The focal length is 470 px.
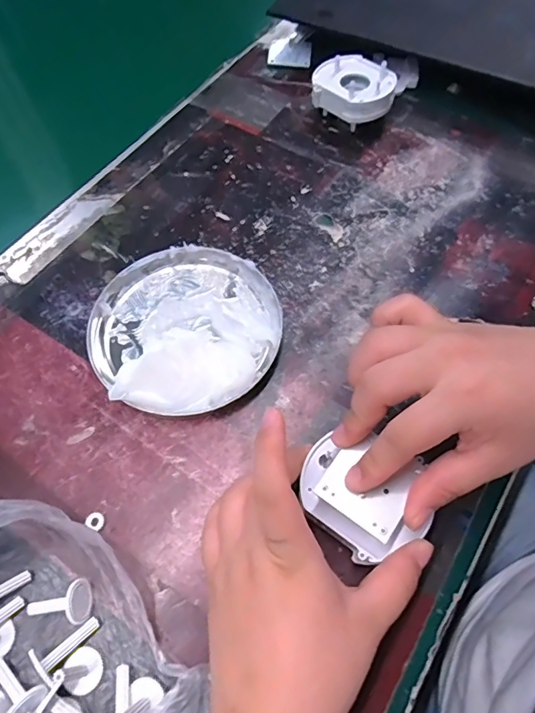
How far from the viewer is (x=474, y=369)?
20.7cm

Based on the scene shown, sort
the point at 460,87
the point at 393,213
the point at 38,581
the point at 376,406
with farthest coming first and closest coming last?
1. the point at 460,87
2. the point at 393,213
3. the point at 38,581
4. the point at 376,406

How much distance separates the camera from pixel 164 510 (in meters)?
0.274

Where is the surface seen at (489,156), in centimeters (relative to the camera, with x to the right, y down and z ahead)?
(19.4, -17.5, 40.9)

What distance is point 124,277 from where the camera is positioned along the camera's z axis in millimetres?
342

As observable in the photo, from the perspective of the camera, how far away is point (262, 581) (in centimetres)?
20.5

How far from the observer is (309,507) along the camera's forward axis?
249mm

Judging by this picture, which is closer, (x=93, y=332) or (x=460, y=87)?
(x=93, y=332)

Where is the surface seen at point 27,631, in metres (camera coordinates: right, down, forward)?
(-0.127, 0.145, 0.248)

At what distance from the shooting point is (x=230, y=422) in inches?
11.76

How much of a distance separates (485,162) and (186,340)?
0.305 metres

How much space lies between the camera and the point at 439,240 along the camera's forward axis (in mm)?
361

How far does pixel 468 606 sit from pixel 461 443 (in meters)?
0.260

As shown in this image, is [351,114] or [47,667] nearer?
[47,667]

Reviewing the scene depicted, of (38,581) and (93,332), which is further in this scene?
(93,332)

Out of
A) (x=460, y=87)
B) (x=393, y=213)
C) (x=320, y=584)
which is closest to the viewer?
(x=320, y=584)

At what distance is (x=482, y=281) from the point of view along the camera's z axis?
345 millimetres

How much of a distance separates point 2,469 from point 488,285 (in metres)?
0.349

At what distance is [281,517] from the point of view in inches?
7.98

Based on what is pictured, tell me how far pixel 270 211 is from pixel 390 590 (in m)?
0.285

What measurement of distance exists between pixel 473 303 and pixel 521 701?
24.3cm

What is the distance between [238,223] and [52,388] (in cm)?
18.7

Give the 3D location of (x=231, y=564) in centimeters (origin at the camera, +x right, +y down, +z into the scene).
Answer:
(-1.7, 9.8, 22.2)
